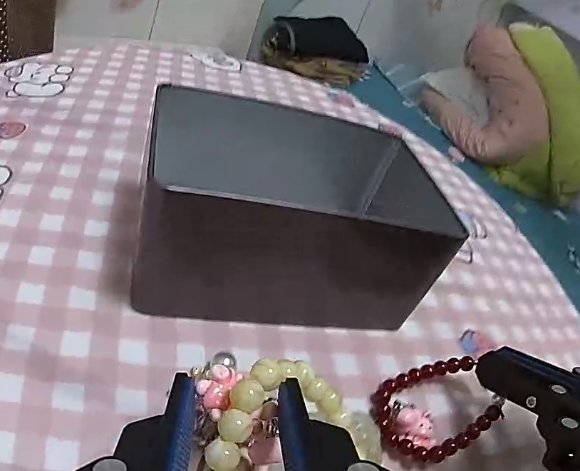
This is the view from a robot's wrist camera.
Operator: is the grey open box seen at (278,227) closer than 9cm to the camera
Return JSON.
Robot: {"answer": false}
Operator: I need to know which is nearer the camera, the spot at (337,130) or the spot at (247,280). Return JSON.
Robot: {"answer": "spot at (247,280)"}
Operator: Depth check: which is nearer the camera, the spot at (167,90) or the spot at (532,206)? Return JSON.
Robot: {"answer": "spot at (167,90)"}
